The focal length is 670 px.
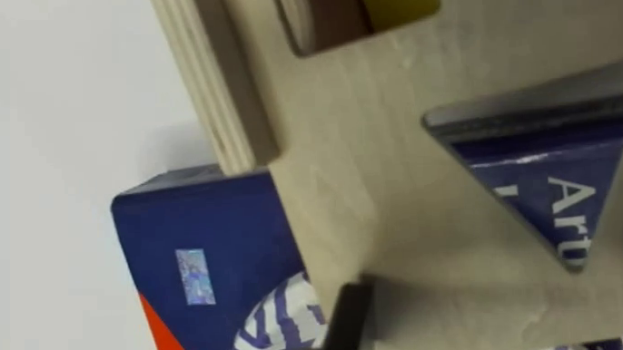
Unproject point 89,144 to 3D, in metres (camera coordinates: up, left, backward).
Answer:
(0.014, 0.106, -0.350)

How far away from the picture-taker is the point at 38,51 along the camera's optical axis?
0.346 m

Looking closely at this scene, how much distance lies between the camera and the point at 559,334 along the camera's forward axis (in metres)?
0.144

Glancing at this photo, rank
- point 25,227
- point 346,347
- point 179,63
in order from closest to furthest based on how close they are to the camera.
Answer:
point 346,347
point 179,63
point 25,227

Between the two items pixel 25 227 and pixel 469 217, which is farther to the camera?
pixel 25 227

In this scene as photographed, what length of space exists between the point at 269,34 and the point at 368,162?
0.034 m

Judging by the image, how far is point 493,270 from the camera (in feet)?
0.479

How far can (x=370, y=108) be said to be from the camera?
5.70 inches

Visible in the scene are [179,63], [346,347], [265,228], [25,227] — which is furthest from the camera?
[25,227]

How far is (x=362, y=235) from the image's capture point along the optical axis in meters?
0.154

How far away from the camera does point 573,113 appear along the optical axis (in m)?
0.225

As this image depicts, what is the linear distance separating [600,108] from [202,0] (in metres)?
0.144

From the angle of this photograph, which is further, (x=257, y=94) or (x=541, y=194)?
(x=541, y=194)

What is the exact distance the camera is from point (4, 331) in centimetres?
41.2

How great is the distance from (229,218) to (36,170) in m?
0.140

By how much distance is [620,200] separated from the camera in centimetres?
13.2

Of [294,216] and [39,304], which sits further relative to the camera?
[39,304]

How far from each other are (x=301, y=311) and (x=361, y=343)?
0.358ft

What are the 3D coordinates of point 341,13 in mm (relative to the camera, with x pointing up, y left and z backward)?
(40, -8, -171)

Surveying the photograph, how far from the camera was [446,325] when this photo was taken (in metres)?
0.154

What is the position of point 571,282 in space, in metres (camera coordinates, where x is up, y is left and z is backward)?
(-0.024, -0.057, -0.140)
